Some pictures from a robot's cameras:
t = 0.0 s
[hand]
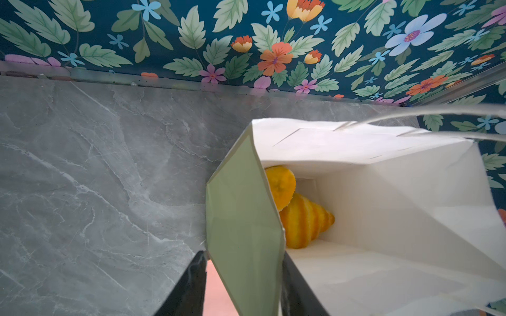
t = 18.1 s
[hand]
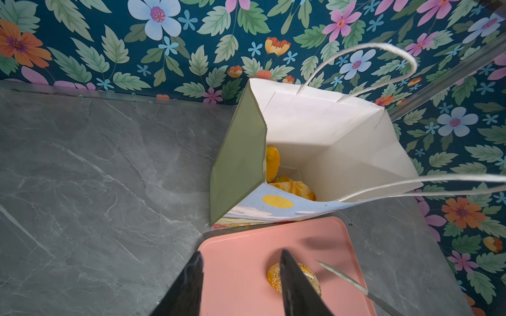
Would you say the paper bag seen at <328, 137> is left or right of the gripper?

Right

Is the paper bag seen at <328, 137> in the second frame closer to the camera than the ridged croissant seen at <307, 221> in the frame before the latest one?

No

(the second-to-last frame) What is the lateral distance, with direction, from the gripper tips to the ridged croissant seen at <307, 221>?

Right by 3.9 inches

